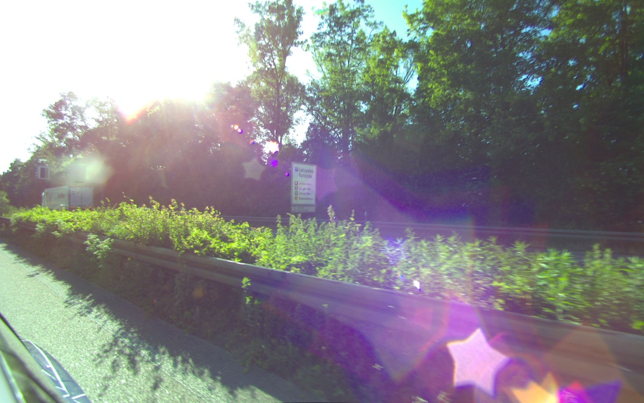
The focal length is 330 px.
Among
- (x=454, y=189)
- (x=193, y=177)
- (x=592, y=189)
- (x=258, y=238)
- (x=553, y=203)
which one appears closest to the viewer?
(x=258, y=238)

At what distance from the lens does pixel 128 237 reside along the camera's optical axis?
634cm

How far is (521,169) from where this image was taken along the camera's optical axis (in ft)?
54.2

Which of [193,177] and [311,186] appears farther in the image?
[193,177]

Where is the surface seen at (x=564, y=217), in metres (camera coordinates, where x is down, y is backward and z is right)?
(0.79, -15.58, 11.50)

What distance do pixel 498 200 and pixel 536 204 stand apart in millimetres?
2553

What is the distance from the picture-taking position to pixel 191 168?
41.8 m

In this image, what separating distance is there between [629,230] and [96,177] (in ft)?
225

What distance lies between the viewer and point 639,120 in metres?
14.3

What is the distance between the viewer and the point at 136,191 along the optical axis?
156ft

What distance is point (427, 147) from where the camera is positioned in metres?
21.2

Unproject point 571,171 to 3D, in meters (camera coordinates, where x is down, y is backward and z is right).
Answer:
(-1.29, -15.44, 11.72)

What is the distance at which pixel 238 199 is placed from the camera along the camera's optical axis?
31855mm

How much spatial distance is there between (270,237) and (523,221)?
51.7ft

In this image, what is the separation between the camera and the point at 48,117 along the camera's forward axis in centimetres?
5879

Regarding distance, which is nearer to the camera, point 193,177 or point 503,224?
point 503,224

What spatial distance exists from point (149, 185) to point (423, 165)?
123 feet

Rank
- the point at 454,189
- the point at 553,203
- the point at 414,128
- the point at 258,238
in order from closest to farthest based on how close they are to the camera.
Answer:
the point at 258,238
the point at 553,203
the point at 454,189
the point at 414,128

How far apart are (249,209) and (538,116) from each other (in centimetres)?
2258

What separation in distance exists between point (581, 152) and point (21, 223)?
83.7 ft

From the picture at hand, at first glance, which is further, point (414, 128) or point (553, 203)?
point (414, 128)

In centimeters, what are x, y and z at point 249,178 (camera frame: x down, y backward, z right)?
(-192, -3021, -612)

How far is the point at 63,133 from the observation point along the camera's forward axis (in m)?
57.2
